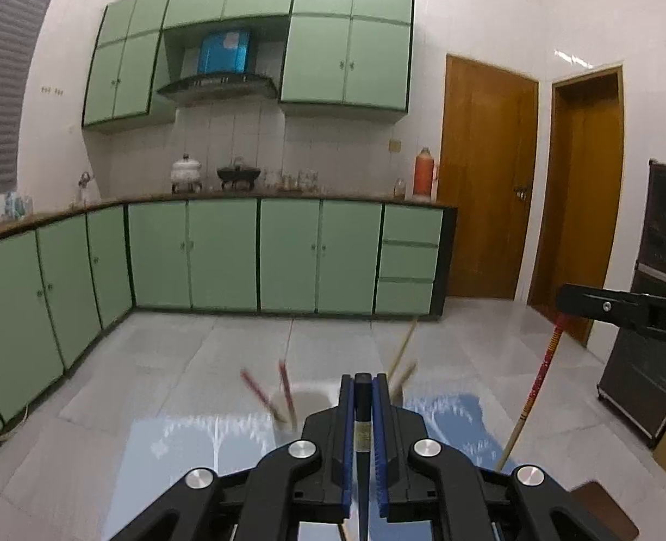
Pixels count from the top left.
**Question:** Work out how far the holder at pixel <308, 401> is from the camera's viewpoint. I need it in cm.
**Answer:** I'd say 37.1cm.

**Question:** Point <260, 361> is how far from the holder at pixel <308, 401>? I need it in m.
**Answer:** Approximately 1.289m.

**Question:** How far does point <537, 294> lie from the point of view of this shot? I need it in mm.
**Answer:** 2505mm, roughly.

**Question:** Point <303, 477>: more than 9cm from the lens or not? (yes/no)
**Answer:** no

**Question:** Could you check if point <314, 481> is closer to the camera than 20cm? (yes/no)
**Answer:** yes

